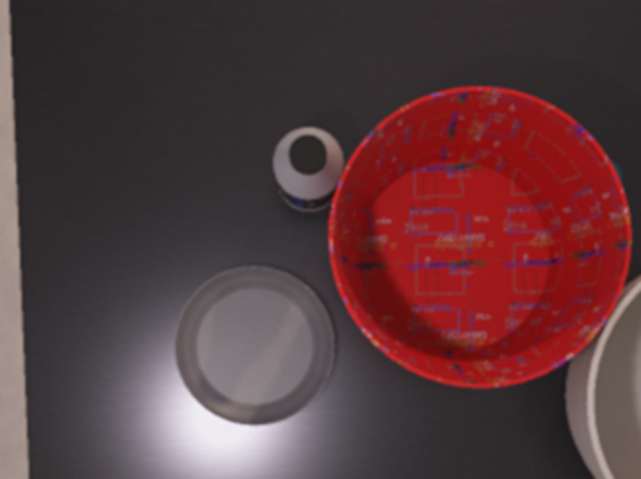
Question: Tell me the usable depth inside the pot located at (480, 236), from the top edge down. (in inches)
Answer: 6.9

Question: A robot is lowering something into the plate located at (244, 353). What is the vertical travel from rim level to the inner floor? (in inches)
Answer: 0.4

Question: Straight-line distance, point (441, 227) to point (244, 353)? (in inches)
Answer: 8.1

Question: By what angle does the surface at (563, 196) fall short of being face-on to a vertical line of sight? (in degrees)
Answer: 80

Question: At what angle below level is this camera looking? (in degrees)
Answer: 84

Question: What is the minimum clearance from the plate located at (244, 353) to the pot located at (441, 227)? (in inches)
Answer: 1.3

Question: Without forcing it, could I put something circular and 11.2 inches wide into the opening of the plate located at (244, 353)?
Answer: No.

